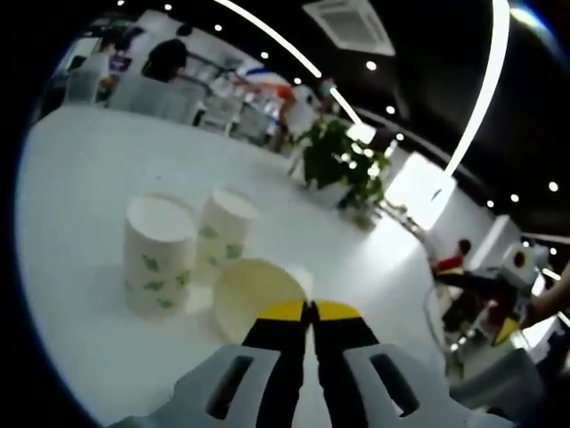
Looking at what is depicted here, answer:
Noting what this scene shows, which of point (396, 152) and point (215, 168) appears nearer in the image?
point (215, 168)

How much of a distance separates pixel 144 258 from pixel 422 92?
369.2 cm

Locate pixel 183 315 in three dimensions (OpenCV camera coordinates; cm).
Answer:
(-10.2, 8.0, 12.0)

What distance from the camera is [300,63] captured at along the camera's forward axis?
404.6 cm

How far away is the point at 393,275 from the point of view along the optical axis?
466mm

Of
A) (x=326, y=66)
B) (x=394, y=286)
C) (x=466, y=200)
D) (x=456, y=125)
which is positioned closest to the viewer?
(x=394, y=286)

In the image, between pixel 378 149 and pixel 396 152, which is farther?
pixel 396 152

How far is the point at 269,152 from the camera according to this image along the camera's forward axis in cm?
109.3

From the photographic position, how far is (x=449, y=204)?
3818mm

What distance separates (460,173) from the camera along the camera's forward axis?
11.868ft

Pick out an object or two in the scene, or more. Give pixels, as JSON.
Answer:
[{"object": "white table", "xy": [80, 267]}]

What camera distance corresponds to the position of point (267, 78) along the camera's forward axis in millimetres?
4129

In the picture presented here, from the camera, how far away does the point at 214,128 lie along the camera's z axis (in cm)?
223.9

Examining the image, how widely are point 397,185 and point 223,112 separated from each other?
14.212ft

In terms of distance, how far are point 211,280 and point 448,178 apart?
5.400m

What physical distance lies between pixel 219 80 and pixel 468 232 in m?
6.782

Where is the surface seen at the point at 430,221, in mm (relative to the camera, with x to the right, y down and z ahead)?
(3162, 50, 4058)

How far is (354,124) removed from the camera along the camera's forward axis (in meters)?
5.112
